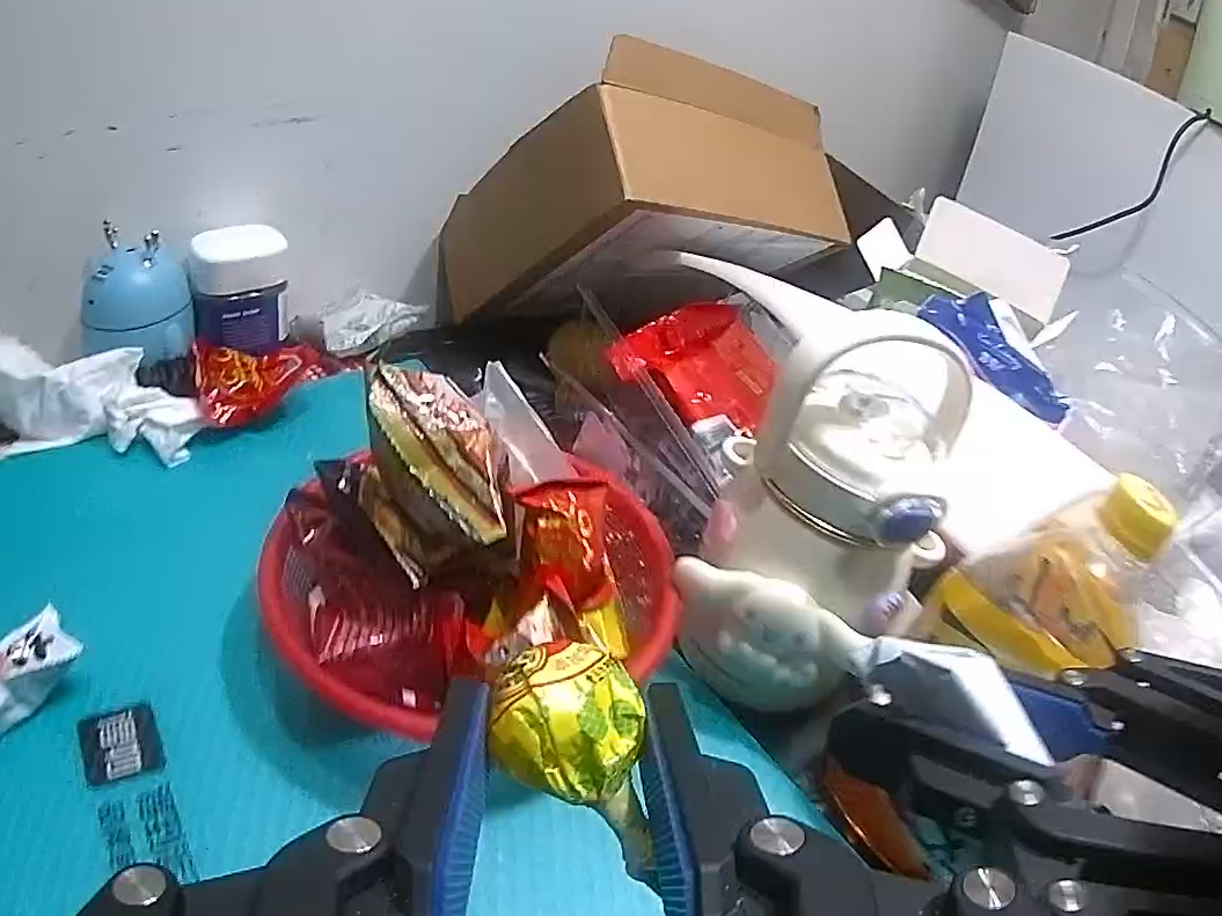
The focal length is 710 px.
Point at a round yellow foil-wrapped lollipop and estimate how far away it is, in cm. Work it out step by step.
Position in the image: (563, 709)
Edge pixels: (540, 789), (595, 647)
Size in the image = sqrt((595 - 540)^2 + (789 - 647)^2) = 152 px
Real size ≈ 2.5 cm
Distance = focal length * real size / size in the image = 710 * 2.5 / 152 = 11.7 cm
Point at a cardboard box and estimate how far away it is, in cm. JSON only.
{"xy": [679, 149], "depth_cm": 40.3}
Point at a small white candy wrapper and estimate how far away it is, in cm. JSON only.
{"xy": [11, 683], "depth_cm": 23.3}
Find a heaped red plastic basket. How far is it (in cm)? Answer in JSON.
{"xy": [641, 557], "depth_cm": 32.6}
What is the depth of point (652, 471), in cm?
41.6
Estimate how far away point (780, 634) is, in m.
0.278
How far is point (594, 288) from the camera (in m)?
0.516
